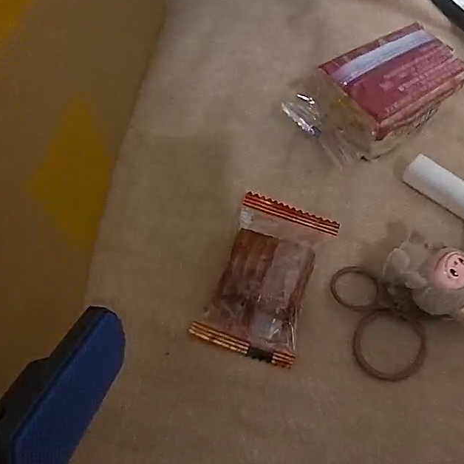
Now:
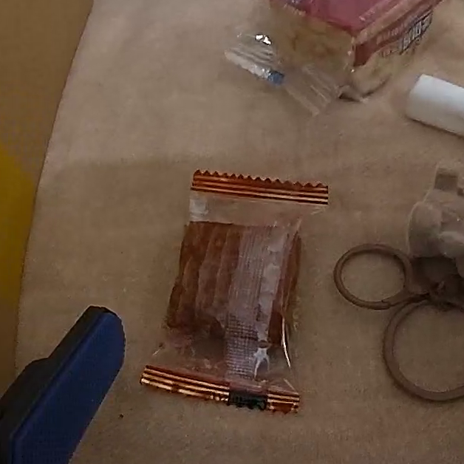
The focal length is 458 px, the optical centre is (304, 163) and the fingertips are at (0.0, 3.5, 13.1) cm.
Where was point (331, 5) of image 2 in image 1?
[367, 94]
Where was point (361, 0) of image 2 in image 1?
[390, 94]
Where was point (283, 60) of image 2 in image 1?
[322, 120]
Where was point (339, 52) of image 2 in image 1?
[365, 127]
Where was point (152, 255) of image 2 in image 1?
[204, 244]
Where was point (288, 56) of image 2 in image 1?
[326, 117]
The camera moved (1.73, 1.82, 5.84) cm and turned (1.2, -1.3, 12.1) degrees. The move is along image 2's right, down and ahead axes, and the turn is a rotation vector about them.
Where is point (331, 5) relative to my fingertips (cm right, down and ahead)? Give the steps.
Match in image 1: (367, 94)
Lens distortion: small
Corrected for the turn = (367, 94) rotated by (-1.2, 1.3, -12.1) degrees = (362, 91)
Disparity in y = 91 - 5 = 86 px
Pixels from centre = 91 - 163 = -72 px
Depth = (focal length · move down - pixels from centre · move ahead) / disparity = (458 · 1.82 - (-72) · 5.84) / 86 = (833.56 - (-420.48)) / 86 = 1254.04 / 86 = 14.6 cm
Right of the camera ≈ 0.9 cm
Down from the camera ≈ -5.2 cm
From the fingertips = (right, down, depth) - fingertips = (0.9, -5.2, 14.6) - (0.0, 3.5, 13.1) = (0.9, -8.7, 1.5) cm
Would closing now pinch that exact spot? no
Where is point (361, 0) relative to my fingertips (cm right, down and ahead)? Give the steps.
Match in image 1: (390, 94)
Lens distortion: too large to triangulate
Depth ≈ 14.3 cm
Right of the camera ≈ 1.9 cm
Down from the camera ≈ -5.4 cm
From the fingertips = (right, down, depth) - fingertips = (1.9, -5.4, 14.3) - (0.0, 3.5, 13.1) = (1.9, -8.9, 1.2) cm
Would closing now pinch that exact spot? no
